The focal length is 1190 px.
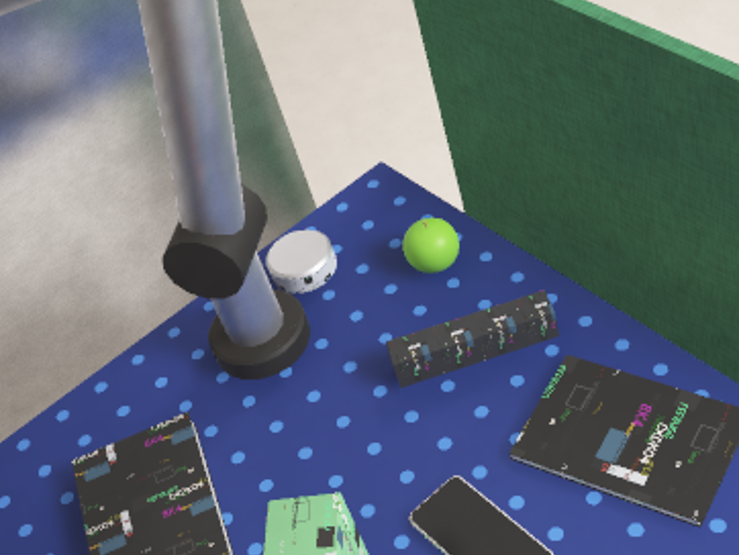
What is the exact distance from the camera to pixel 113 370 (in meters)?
1.484

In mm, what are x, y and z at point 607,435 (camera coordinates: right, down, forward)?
(248, 165, 1237)

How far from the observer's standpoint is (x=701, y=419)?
122.4 cm

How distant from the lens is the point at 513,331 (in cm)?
133.2

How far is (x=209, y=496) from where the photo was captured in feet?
4.214

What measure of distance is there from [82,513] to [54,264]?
51.0 cm

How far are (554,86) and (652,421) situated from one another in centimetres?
42.4

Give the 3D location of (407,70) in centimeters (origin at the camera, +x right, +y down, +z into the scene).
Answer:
(8.9, -48.5, 279.1)

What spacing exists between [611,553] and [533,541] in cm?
7.6

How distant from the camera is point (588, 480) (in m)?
1.206

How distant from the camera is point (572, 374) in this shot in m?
1.302

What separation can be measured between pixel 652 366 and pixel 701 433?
0.359 feet

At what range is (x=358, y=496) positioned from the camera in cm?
127.1

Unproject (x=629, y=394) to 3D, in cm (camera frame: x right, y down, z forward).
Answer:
(27.7, 12.5, 126.5)

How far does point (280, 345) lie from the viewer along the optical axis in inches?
55.04

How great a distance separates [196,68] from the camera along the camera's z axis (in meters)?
1.108
